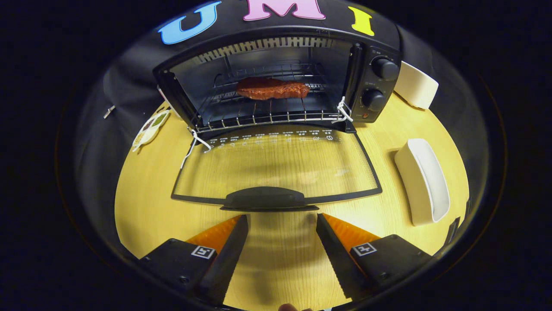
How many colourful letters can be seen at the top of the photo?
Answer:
Three letters
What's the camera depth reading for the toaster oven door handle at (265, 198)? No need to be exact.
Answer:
Somewhere near 0.17 meters.
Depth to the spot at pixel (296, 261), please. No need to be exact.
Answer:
Estimated at 0.13 meters.
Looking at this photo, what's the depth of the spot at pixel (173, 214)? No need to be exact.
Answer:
Approximately 0.18 meters.
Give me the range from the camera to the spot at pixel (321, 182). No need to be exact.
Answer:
Somewhere near 0.18 meters.
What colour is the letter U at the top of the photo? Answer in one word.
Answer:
Blue
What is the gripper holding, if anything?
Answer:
The gripper is not holding anything.
